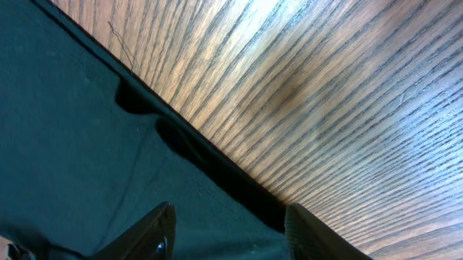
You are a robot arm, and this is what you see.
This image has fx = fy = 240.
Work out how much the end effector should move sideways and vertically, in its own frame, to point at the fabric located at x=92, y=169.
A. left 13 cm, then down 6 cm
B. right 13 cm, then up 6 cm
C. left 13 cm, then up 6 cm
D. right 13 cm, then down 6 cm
A
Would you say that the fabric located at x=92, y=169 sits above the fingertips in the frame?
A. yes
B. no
A
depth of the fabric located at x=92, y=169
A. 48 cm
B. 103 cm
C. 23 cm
C
